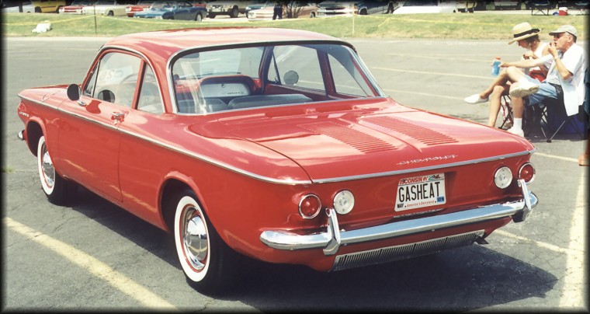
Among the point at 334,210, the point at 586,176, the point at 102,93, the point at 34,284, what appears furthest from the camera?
the point at 586,176

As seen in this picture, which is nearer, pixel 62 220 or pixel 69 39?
pixel 62 220

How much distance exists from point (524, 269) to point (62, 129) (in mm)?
3947

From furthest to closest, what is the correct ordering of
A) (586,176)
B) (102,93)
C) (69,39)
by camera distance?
(69,39) → (586,176) → (102,93)

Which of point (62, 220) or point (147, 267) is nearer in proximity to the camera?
point (147, 267)

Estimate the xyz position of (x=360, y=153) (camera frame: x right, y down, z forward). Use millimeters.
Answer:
(373, -20, 4785)

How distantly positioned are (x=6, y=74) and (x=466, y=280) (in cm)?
1737

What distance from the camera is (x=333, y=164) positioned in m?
4.63

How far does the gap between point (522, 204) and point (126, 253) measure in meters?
2.89

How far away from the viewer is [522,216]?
5242 millimetres

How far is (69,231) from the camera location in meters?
6.91

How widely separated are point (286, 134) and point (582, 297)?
207cm

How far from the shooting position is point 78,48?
28.7 meters

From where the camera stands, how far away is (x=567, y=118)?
10430 millimetres

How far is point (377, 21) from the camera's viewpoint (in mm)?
34062

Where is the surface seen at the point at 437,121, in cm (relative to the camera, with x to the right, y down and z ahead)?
(96, -24, 570)

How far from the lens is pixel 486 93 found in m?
10.6

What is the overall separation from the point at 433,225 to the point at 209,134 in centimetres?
150

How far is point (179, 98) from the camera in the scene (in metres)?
5.80

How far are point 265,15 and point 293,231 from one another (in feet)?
137

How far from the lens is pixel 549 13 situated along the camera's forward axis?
129 ft

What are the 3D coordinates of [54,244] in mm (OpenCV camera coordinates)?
(-1869, 679, 6555)
